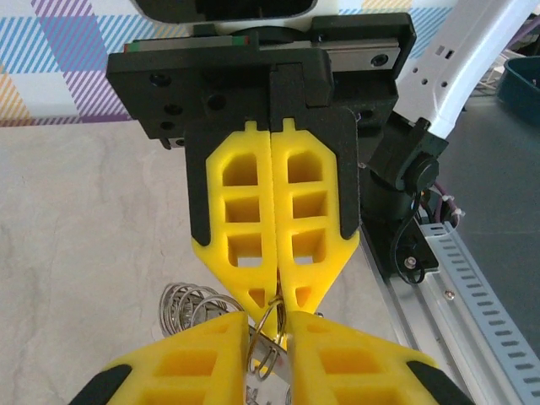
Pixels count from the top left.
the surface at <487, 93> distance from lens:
68.7 cm
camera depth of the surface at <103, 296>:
36.0 cm
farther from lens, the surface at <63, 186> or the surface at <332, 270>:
The surface at <63, 186>
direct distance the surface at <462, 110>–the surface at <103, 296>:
68.6 cm
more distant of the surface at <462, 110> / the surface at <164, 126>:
The surface at <462, 110>
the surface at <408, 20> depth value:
11.2 cm
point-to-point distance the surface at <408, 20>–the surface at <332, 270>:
8.8 cm
